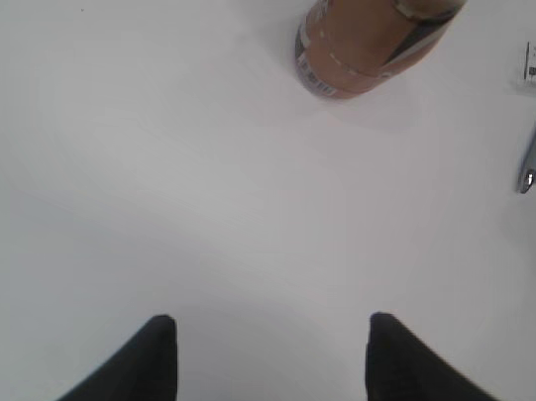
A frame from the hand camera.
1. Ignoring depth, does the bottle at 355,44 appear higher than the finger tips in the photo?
yes
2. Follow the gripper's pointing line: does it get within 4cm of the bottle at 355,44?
no
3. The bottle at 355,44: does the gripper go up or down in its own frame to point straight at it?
up
